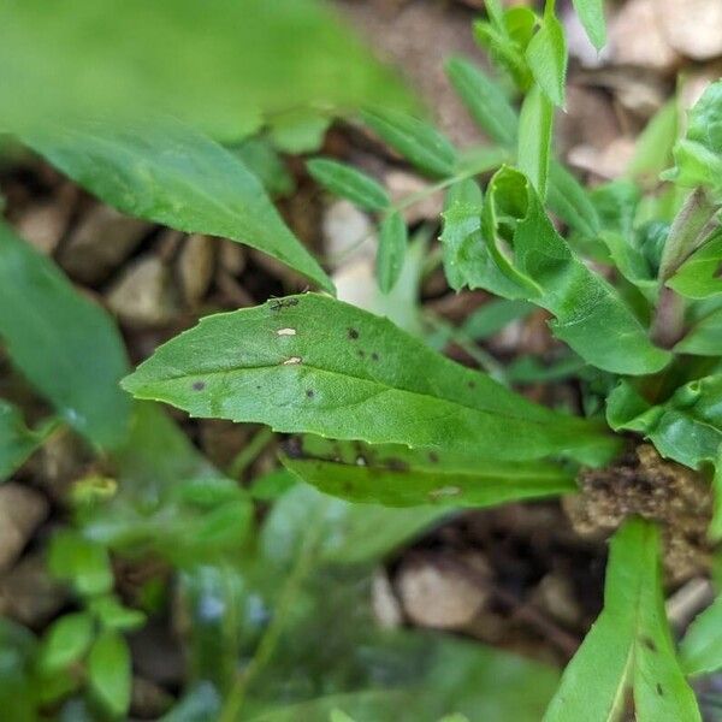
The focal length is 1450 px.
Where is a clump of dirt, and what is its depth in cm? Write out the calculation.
Pixel: (651, 503)
Edge pixels: (580, 477), (705, 531)
Apparent size = sqrt((705 - 580)^2 + (531 - 477)^2) = 136 px
Physical size ≈ 2.2 cm
Distance = focal length * physical size / apparent size = 1450 * 2.2 / 136 = 23.5 cm
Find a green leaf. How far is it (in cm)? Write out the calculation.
Pixel: (350, 384)
Edge pixels: (163, 348), (610, 442)
Apparent size = sqrt((610 - 163)^2 + (442 - 348)^2) = 457 px
Physical size ≈ 6.5 cm
Distance = focal length * physical size / apparent size = 1450 * 6.5 / 457 = 20.6 cm
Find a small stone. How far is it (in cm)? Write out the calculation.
Pixel: (101, 243)
Edge pixels: (65, 270), (136, 218)
Apparent size = sqrt((136 - 65)^2 + (270 - 218)^2) = 88 px
Physical size ≈ 1.6 cm
Distance = focal length * physical size / apparent size = 1450 * 1.6 / 88 = 26.4 cm
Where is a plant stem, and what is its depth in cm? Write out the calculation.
Pixel: (687, 232)
Edge pixels: (661, 282), (706, 195)
Apparent size = sqrt((706 - 661)^2 + (282 - 195)^2) = 98 px
Physical size ≈ 1.4 cm
Distance = focal length * physical size / apparent size = 1450 * 1.4 / 98 = 20.7 cm
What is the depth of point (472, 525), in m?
0.283
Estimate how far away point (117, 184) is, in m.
0.227
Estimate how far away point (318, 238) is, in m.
0.288
